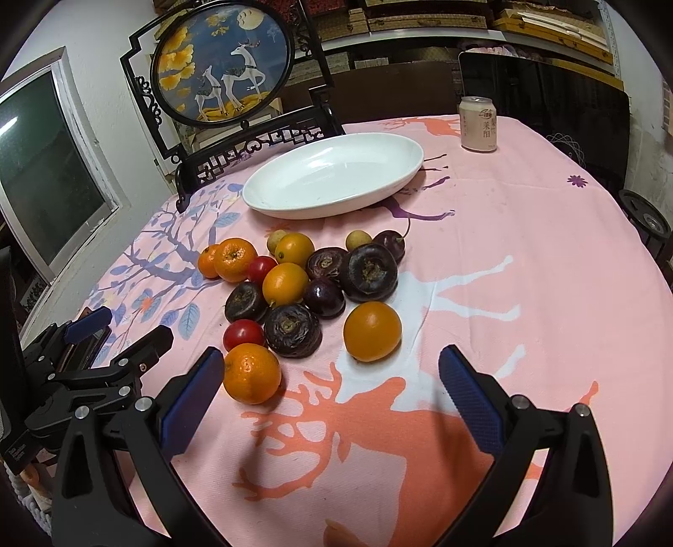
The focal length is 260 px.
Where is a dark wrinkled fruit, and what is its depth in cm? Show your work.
Position in the image: (293, 331)
Opposite edges: (293, 304), (293, 357)
Size in pixels = 357 - 304 = 53 px
Physical size: about 3.8 cm
Depth = focal length * physical size / size in pixels = 260 * 3.8 / 53 = 18.6 cm
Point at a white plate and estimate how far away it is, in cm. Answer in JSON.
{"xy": [337, 175], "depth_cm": 36.0}
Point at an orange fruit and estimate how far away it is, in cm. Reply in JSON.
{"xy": [253, 375], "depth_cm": 14.0}
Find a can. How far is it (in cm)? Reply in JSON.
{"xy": [478, 111], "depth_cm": 29.2}
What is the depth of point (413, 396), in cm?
13.6
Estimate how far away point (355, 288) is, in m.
0.186
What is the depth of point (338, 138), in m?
0.417
